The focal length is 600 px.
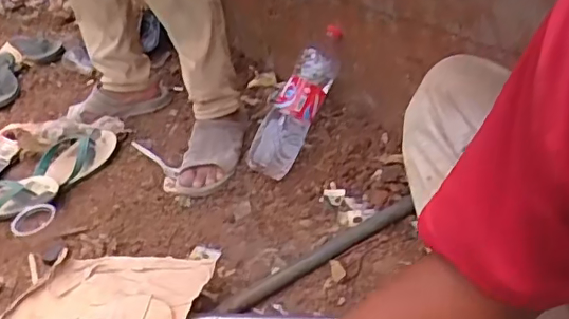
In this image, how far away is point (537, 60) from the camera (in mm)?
286

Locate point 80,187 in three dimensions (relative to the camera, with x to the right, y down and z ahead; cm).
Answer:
(-40.2, 5.5, 118.8)

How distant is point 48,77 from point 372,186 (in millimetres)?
981

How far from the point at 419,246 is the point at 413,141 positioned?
40.3 centimetres

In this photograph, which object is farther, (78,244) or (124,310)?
(78,244)

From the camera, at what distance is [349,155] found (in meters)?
1.183

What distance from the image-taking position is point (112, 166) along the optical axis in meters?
1.235

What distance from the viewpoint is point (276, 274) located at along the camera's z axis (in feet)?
3.053

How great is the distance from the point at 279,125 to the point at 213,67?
0.170 metres

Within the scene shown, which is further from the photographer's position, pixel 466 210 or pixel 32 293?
pixel 32 293

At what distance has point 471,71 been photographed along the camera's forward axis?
54.7 cm

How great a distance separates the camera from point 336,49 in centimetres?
120.9

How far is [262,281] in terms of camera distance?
3.014 ft

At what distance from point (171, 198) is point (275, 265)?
0.951 feet

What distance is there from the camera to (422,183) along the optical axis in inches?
22.63

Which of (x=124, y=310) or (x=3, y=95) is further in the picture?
(x=3, y=95)

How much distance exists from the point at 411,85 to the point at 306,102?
20.1 centimetres

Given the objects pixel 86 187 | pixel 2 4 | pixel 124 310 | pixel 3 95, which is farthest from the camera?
pixel 2 4

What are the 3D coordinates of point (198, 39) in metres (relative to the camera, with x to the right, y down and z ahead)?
(-0.166, -0.231, 1.159)

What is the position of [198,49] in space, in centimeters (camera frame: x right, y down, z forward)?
(-16.8, -21.5, 117.4)

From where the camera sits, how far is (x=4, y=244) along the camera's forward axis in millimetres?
1052

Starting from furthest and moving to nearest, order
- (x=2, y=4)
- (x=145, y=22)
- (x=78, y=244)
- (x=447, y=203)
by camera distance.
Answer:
(x=2, y=4) > (x=145, y=22) > (x=78, y=244) > (x=447, y=203)

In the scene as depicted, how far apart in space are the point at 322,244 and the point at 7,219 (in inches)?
22.75
